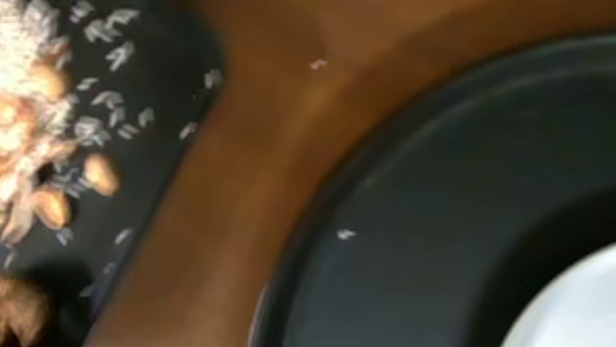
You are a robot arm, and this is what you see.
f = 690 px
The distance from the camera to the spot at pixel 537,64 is 0.32 m.
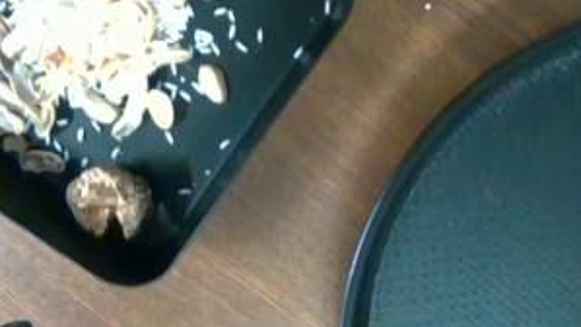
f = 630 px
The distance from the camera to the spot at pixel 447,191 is 0.33 m.
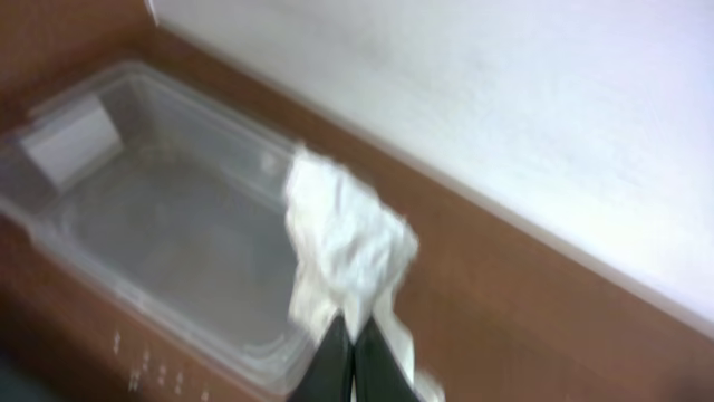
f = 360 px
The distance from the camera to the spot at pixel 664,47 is 0.30 m.
